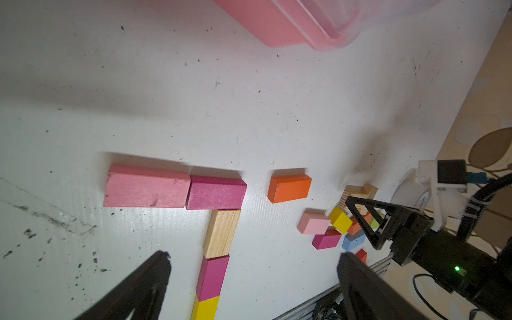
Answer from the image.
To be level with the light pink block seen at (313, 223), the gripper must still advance 15.2 centimeters.
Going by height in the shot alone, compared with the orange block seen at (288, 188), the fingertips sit lower.
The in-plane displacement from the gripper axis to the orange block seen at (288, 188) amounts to 4.4 centimeters to the right and 4.8 centimeters down.
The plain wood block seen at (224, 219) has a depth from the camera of 20.0 centimeters.
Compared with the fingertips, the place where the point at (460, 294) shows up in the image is lower.
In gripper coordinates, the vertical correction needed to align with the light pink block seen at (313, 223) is 12.9 centimeters down.
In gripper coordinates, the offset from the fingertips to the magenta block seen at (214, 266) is 4.9 centimeters to the left, 11.6 centimeters down and 7.5 centimeters forward.
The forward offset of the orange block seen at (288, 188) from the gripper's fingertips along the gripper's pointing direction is 12.9 centimeters.
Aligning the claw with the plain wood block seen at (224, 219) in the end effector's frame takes 3.4 centimeters to the left and 5.8 centimeters down.
